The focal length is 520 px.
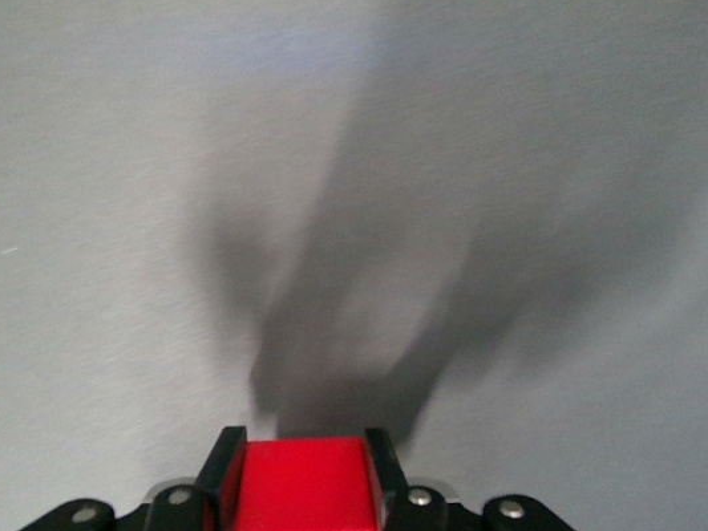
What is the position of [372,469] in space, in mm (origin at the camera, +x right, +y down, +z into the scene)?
(5, 54, 135)

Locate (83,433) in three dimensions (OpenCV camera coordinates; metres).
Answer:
(-0.093, 0.057, 0.168)

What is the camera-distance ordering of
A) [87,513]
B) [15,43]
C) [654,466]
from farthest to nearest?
[654,466] > [15,43] > [87,513]

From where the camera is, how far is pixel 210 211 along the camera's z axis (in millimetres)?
142

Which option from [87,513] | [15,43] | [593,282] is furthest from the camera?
[593,282]

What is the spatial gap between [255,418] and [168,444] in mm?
33

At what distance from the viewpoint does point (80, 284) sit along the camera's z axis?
149 mm

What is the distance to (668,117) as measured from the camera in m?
0.137

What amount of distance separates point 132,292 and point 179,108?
2.22 inches

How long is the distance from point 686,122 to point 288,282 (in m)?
0.114

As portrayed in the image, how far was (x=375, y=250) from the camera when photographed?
0.485 ft

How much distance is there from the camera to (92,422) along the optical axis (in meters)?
0.167

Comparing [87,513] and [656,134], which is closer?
[87,513]

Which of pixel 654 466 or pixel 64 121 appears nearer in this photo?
pixel 64 121

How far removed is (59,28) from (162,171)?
0.136 ft

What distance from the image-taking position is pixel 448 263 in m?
0.150

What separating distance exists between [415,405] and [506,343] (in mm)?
36

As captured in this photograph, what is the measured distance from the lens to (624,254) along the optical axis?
150 millimetres

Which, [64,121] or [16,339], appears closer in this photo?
[64,121]

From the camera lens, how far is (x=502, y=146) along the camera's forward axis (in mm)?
138

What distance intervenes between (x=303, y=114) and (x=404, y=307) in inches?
2.45

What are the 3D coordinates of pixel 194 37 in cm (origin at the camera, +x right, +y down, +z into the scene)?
(-4.0, -5.6, 12.7)

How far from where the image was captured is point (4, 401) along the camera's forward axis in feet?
0.535
